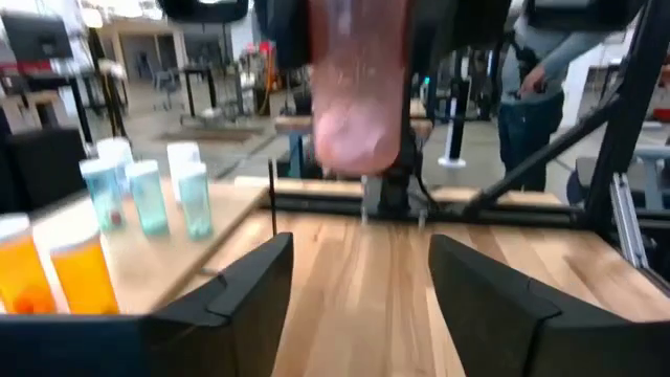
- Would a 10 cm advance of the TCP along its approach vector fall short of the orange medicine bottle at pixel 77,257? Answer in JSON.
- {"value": false}
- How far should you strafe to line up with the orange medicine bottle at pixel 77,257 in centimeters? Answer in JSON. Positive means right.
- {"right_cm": -15.1}
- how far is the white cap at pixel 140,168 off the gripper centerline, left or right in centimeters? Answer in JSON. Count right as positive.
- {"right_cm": -18.3}
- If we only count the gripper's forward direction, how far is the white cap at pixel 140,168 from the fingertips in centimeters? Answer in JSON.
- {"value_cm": 18.8}
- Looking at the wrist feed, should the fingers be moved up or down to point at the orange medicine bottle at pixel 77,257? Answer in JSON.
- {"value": "down"}
